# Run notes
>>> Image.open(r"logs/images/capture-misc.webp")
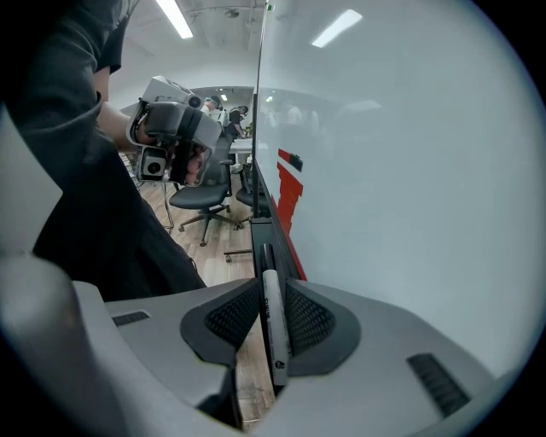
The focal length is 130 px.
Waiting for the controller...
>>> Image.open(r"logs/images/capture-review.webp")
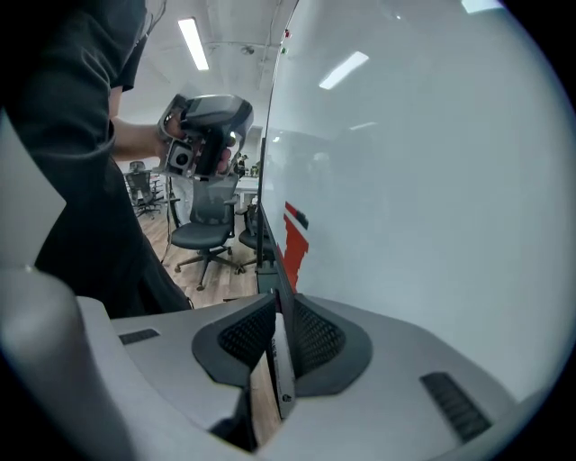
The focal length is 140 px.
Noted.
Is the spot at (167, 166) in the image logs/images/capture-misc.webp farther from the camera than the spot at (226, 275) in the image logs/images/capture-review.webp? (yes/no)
No
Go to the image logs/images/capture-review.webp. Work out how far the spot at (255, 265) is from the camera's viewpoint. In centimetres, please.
157.6
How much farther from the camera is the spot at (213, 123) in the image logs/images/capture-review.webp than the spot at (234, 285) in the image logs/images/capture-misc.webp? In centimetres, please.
3.6
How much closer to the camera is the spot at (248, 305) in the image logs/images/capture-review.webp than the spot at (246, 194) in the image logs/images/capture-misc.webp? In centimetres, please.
113.5
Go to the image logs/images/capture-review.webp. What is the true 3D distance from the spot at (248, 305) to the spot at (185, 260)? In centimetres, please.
165.0
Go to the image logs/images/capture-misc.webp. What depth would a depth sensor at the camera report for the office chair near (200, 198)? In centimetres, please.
105.9
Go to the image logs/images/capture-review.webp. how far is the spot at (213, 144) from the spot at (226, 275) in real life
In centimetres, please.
148.2
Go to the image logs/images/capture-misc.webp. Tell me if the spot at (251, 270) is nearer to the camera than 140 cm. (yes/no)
Yes
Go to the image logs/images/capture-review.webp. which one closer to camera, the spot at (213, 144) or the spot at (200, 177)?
spot at (213, 144)
